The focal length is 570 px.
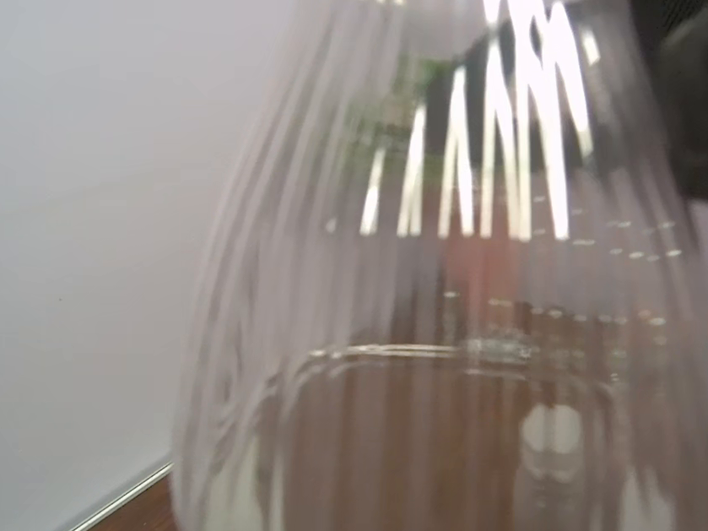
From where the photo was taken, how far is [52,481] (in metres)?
0.582

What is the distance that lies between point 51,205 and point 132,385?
7.51 inches

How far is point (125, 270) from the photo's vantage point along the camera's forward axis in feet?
1.943

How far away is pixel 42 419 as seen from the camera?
56.6cm

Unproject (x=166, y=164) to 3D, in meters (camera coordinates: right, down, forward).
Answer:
(-0.189, -0.097, 0.601)

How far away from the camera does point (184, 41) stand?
0.590m

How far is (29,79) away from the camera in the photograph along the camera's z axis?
0.510 metres

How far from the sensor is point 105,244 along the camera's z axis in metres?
0.574

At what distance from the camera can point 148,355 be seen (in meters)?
0.625

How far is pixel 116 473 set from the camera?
0.622m

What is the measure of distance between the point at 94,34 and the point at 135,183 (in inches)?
5.22

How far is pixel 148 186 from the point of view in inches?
23.30

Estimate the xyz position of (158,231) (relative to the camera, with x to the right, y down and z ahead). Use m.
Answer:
(-0.199, -0.032, 0.606)

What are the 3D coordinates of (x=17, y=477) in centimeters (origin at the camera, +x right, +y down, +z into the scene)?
(-30.9, 18.3, 56.0)
